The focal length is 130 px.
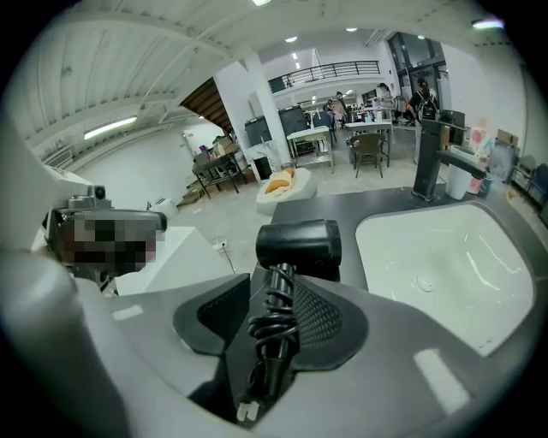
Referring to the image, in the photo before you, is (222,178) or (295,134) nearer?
(295,134)

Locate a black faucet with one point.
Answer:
[426,157]

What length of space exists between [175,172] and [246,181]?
300.5 cm

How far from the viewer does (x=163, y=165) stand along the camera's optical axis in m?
3.390

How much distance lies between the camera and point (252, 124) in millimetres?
2427

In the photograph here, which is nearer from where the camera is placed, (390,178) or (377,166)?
(390,178)

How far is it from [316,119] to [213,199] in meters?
2.914

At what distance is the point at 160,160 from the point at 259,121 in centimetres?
355.9

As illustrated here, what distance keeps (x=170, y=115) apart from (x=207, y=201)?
3.066 metres

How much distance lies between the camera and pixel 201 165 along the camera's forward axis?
107.64 inches

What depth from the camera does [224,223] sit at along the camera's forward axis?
1990 millimetres

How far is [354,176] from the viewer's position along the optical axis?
1.865 metres

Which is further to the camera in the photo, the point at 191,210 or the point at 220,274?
the point at 191,210

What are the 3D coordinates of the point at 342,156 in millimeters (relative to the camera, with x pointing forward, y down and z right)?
(2350, -1200, 1435)

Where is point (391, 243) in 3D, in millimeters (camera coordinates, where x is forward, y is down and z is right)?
(183, 51, 214)

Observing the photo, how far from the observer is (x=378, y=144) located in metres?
1.405

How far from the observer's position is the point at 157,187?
326.5cm

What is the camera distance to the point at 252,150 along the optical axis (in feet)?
7.189
